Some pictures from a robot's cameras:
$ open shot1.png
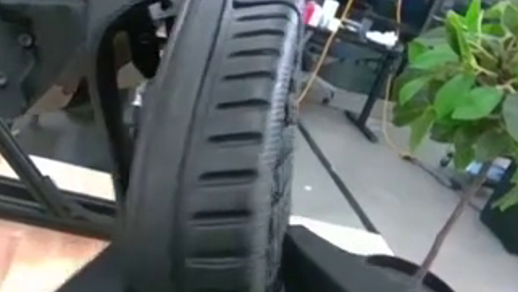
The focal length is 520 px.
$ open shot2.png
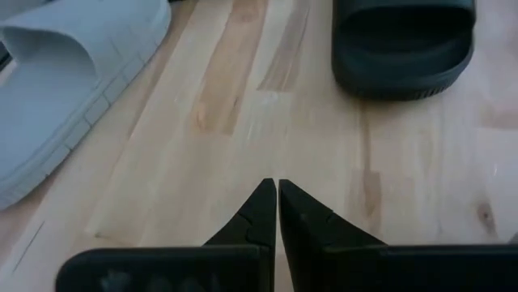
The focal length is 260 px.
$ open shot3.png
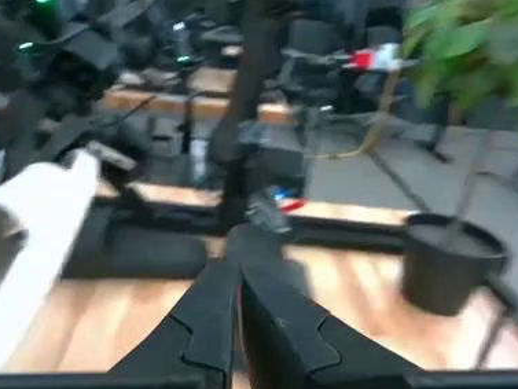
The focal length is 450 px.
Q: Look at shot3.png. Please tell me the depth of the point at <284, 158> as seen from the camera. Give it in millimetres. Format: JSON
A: {"value_mm": 2360}
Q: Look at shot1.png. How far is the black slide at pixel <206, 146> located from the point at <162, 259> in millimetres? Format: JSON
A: {"value_mm": 18}
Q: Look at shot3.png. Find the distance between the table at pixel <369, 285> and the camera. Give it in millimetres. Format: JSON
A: {"value_mm": 640}
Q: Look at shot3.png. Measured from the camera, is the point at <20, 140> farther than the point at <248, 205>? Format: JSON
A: {"value": false}
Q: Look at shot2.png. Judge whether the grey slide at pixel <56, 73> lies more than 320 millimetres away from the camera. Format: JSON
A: {"value": false}
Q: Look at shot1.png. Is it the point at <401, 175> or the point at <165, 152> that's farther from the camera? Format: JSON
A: {"value": "point at <401, 175>"}
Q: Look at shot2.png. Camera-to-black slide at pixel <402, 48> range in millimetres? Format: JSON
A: {"value_mm": 202}
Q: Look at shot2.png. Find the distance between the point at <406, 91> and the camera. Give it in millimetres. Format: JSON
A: {"value_mm": 182}
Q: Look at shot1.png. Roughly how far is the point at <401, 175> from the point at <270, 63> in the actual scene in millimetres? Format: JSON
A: {"value_mm": 4117}
